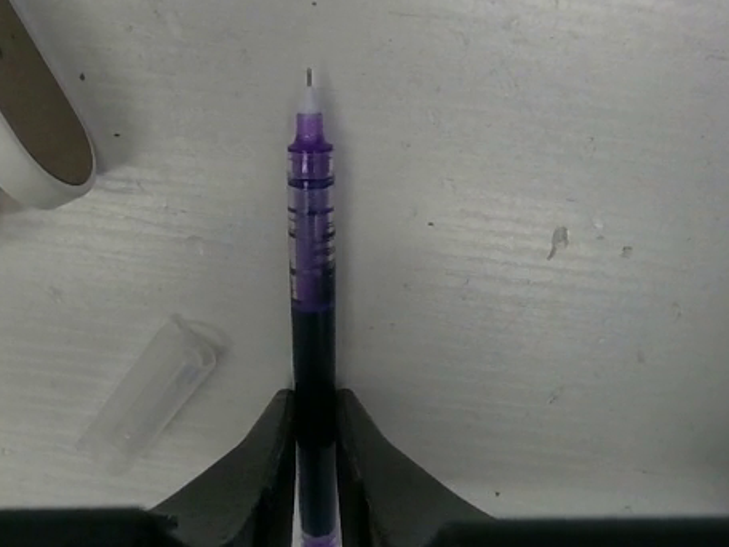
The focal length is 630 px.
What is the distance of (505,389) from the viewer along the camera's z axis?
0.492ft

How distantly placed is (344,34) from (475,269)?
5.5cm

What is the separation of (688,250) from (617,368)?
31mm

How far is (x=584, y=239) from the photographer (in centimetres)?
13.7

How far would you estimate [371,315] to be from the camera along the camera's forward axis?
142 millimetres

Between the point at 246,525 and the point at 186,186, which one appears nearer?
the point at 246,525

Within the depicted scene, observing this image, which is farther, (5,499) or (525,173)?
(5,499)

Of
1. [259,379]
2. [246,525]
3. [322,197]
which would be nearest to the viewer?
[246,525]

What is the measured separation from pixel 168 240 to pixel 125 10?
1.78 inches

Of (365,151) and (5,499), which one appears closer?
(365,151)

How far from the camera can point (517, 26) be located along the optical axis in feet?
0.398

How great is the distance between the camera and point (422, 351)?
145 millimetres

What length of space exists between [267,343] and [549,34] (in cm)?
8.6

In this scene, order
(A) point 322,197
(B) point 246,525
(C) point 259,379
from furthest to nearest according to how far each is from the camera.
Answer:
1. (C) point 259,379
2. (A) point 322,197
3. (B) point 246,525

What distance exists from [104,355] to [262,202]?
0.054m

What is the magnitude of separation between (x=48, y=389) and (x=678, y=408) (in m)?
0.152

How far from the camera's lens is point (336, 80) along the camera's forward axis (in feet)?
0.406

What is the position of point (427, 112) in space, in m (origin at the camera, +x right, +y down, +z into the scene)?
(0.012, -0.031, 0.127)

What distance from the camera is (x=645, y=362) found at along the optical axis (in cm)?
14.8

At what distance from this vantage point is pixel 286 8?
0.390 feet

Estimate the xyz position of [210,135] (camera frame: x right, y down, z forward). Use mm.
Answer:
(-31, -28, 127)

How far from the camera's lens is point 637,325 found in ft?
0.474

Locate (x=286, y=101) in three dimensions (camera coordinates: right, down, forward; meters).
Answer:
(-0.015, -0.034, 0.125)
